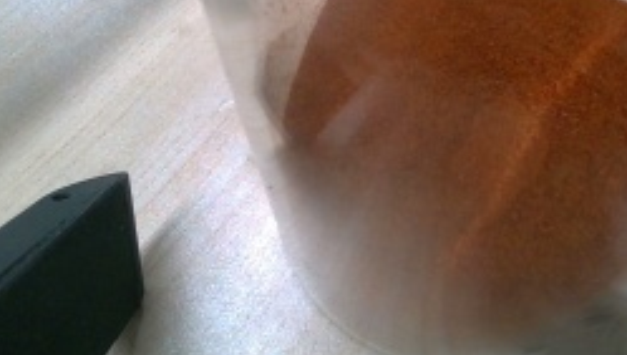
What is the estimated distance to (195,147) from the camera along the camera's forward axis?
125 mm

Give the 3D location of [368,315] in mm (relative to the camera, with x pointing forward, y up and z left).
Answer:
(92, -23, -9)

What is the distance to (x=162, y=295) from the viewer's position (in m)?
0.101

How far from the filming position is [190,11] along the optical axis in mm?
150

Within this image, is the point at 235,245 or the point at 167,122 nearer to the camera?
the point at 235,245

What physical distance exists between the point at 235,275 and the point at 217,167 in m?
0.024

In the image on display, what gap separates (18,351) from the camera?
67 millimetres

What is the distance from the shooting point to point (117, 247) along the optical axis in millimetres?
86

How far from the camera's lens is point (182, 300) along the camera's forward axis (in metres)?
0.104

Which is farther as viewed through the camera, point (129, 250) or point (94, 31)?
point (94, 31)

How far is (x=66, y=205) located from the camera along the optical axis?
0.079 m

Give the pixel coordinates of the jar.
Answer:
(469,142)

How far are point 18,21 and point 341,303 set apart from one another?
12.5cm

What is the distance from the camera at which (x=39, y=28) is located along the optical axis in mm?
154

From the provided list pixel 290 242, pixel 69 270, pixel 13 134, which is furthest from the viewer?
pixel 13 134

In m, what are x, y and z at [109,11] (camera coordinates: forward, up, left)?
(0.156, 0.047, 0.057)

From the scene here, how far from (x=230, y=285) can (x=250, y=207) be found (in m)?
0.017

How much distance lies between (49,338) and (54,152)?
0.249 feet
